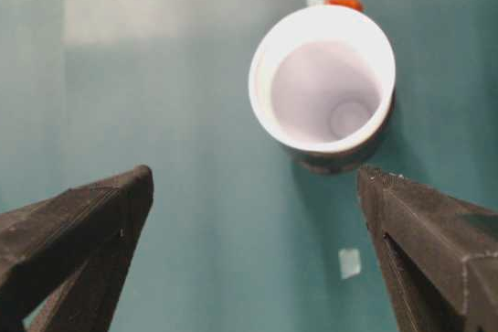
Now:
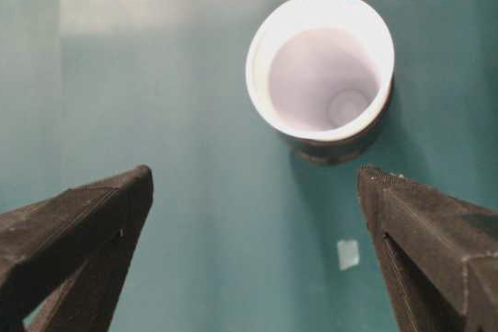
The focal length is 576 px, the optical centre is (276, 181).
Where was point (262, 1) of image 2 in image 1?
[264, 11]
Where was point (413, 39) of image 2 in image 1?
[413, 48]
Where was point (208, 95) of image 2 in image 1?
[211, 104]
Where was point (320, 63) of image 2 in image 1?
[320, 74]
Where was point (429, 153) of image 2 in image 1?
[429, 161]
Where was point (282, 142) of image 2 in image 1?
[284, 151]
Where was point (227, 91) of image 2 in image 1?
[229, 101]
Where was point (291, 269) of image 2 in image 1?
[292, 276]
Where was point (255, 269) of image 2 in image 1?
[257, 276]
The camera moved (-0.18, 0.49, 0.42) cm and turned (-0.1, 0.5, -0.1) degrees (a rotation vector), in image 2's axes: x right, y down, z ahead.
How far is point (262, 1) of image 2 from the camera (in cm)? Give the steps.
In image 1: (264, 11)
Lens distortion: small
With the camera's turn undone = (264, 11) rotated by (0.1, -0.5, 0.1) degrees = (259, 10)
Parallax in y = 10 − 1 = 9 px, too small to triangulate
Depth by eye ≈ 39.9 cm
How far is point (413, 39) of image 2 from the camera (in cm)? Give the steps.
In image 1: (413, 48)
Lens distortion: small
With the camera's turn undone = (413, 48) rotated by (0.1, -0.5, 0.1) degrees = (408, 47)
Parallax in y = 47 − 39 = 8 px, too small to triangulate
Depth by eye ≈ 38.1 cm
